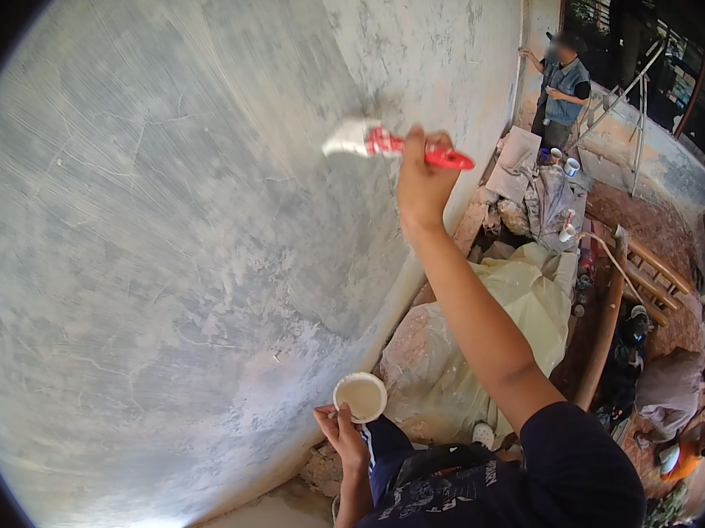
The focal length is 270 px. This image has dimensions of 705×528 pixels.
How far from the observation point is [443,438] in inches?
47.82

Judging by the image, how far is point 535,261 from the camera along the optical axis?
1.310m

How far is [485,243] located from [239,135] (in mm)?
1649

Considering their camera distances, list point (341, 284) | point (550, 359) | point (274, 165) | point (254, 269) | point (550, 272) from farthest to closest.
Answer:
point (550, 272)
point (550, 359)
point (341, 284)
point (254, 269)
point (274, 165)

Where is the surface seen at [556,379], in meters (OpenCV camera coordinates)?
(1.437, 0.811, 1.382)

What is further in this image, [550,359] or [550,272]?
[550,272]

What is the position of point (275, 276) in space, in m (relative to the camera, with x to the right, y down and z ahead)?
(-0.117, 0.018, 0.403)

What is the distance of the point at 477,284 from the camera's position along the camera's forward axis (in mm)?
286

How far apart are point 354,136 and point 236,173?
14.8 cm

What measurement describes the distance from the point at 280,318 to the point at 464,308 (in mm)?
310

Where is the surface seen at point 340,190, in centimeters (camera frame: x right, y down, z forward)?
(-2.1, -12.3, 44.0)

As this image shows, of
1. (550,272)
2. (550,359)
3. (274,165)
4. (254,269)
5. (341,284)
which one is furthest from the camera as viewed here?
(550,272)

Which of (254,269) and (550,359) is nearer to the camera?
(254,269)

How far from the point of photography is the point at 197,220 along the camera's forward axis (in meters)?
0.248

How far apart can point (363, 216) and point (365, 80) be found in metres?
0.272

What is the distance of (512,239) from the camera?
1.526m

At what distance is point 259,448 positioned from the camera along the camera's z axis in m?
0.623

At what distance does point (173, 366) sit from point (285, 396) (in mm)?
394

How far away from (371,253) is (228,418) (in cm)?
50.0

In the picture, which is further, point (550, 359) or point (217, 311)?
point (550, 359)

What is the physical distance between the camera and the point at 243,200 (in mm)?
288

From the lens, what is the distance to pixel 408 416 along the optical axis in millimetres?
1266

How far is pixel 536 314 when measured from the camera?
0.864 m
